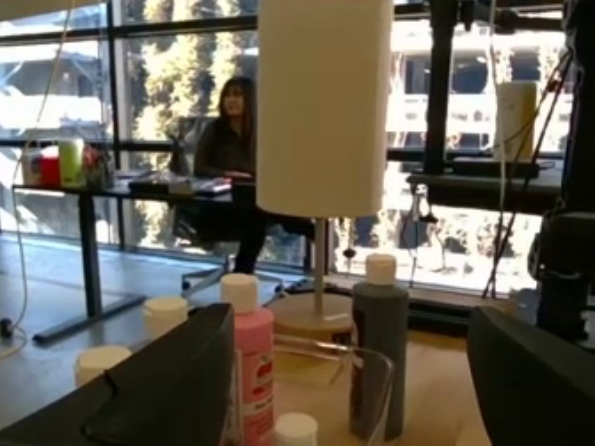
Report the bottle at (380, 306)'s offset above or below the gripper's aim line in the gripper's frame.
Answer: down: 17.1 cm
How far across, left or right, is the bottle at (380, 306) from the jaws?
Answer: right: 6.0 cm
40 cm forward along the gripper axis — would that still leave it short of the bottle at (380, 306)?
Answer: no
